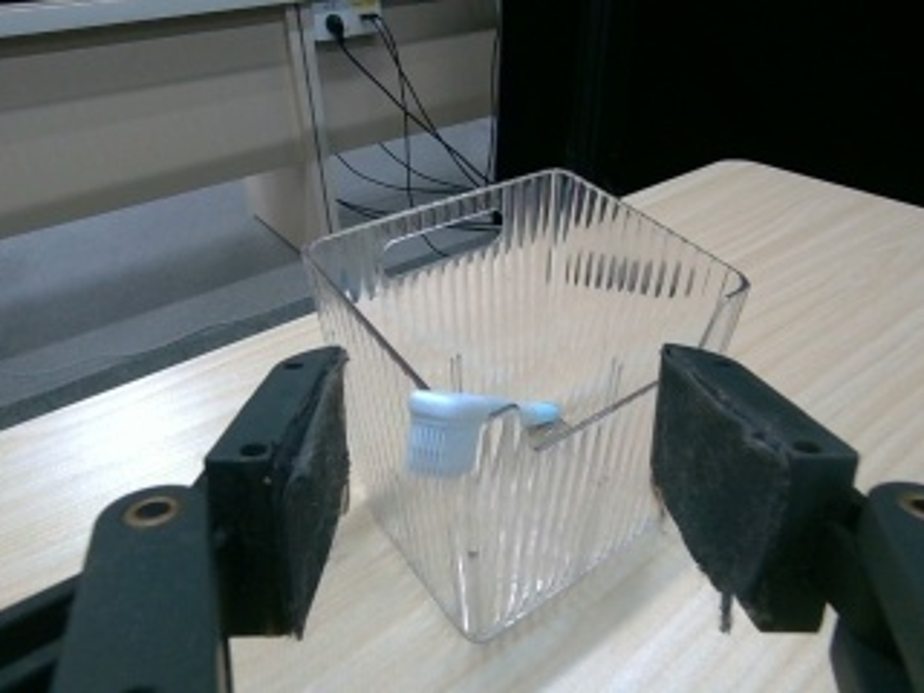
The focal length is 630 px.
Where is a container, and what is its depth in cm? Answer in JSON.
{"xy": [515, 293], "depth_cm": 25.6}
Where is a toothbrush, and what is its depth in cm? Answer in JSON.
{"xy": [451, 414], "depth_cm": 11.5}
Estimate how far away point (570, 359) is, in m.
0.26
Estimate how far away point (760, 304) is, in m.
0.37
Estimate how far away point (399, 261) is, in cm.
21.9
